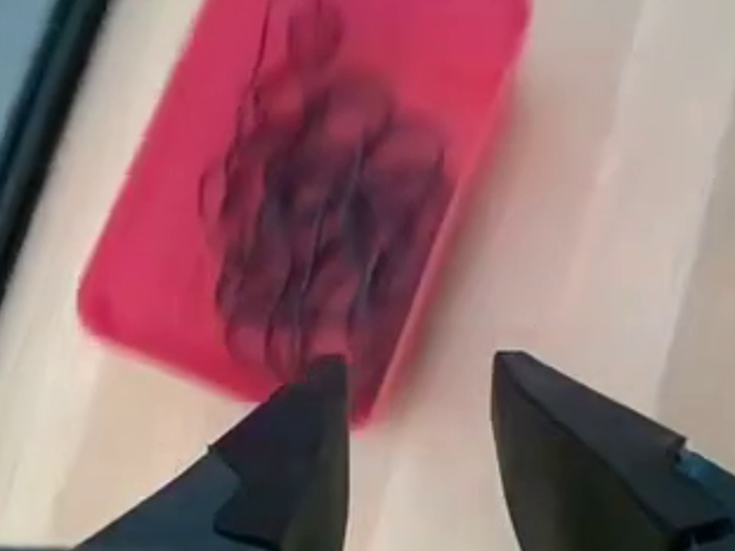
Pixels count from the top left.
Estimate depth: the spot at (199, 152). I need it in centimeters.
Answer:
32.6 cm.
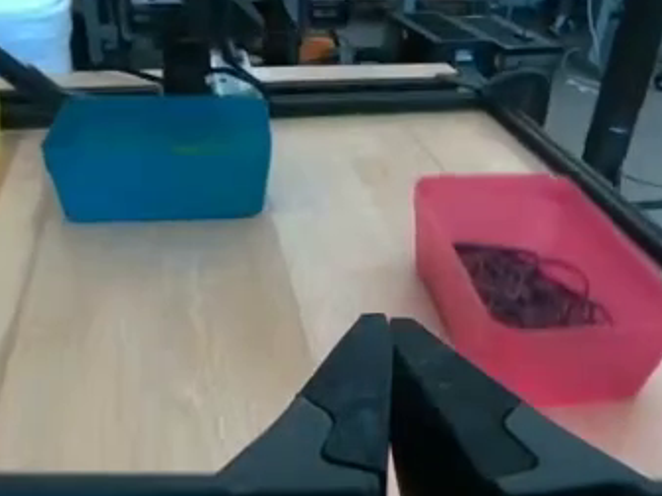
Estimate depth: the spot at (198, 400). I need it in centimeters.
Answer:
38.0 cm.
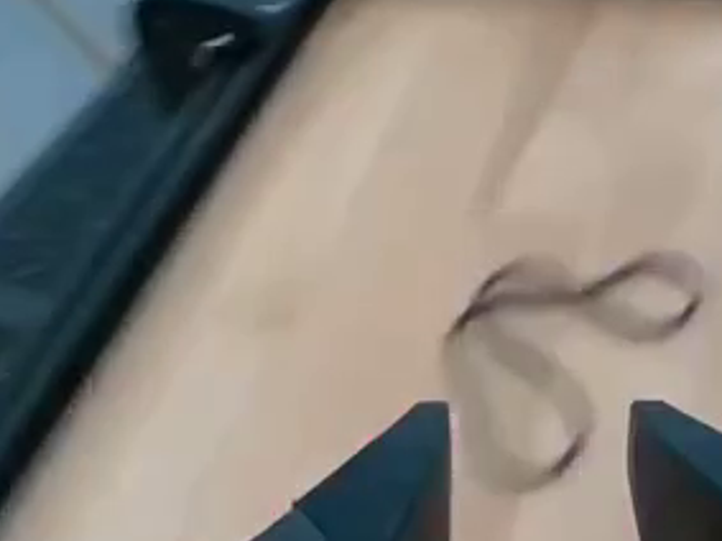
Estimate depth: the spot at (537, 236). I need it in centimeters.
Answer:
30.5 cm.
